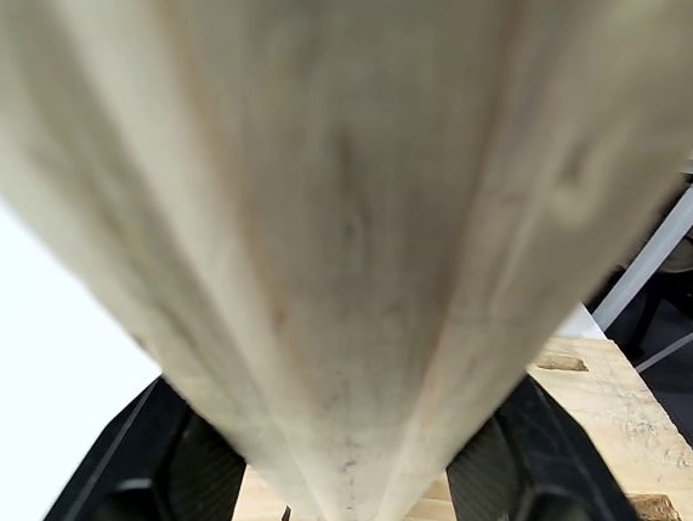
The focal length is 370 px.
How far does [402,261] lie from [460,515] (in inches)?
2.27

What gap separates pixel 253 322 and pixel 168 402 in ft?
0.087

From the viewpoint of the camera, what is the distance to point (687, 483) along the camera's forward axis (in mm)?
182

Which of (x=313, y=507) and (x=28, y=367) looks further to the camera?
(x=28, y=367)

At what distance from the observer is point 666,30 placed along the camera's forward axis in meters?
0.030

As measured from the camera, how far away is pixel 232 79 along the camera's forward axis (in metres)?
0.030

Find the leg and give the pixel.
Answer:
[330,234]

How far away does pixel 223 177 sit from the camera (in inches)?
1.35

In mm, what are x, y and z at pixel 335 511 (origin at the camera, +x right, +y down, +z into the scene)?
(-3, 61, 85)

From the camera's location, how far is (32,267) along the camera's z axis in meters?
0.261

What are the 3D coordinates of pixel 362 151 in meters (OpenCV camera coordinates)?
(0.001, -0.009, 0.032)

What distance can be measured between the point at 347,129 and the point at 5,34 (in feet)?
0.093

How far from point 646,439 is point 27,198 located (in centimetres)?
27.9

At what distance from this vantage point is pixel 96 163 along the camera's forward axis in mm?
36

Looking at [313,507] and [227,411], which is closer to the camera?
[227,411]

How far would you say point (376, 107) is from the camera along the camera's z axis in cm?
3.0

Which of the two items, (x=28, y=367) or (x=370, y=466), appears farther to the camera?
(x=28, y=367)

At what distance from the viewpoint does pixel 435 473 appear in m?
0.070
